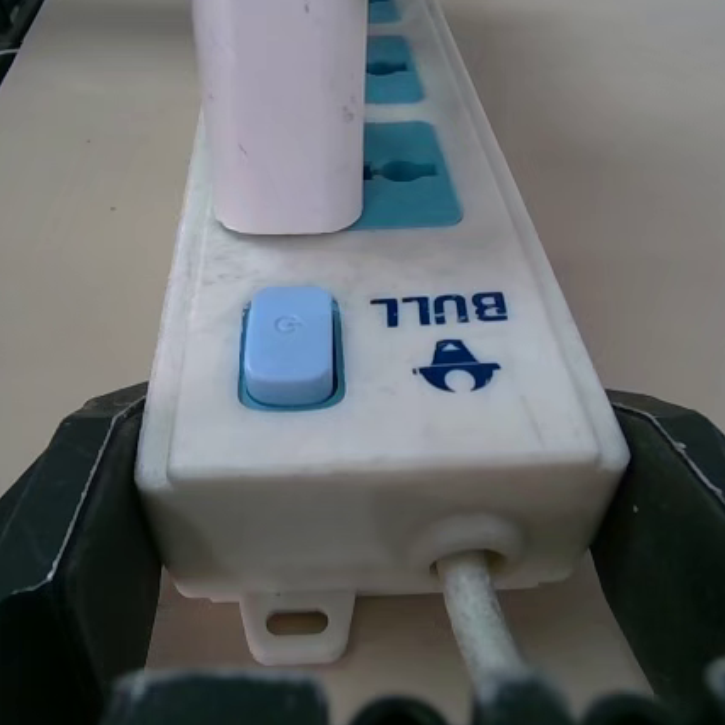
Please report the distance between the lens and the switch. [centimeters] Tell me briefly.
I'd say 8.0 centimeters.
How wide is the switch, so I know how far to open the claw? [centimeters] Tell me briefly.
I'd say 1.1 centimeters.
